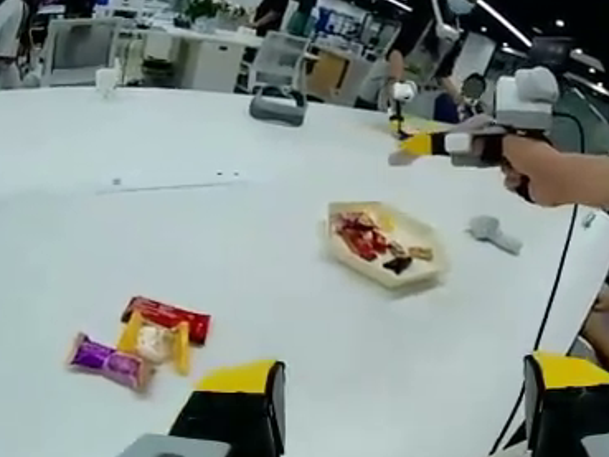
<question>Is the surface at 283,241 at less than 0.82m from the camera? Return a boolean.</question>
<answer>True</answer>
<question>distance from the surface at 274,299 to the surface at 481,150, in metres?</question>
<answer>0.293m</answer>
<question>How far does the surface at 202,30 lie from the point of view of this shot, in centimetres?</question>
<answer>271.0cm</answer>
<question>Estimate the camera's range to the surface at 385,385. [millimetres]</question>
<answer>338mm</answer>
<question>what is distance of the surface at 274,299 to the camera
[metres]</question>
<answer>0.415m</answer>
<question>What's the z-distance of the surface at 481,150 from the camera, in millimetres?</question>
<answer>339mm</answer>
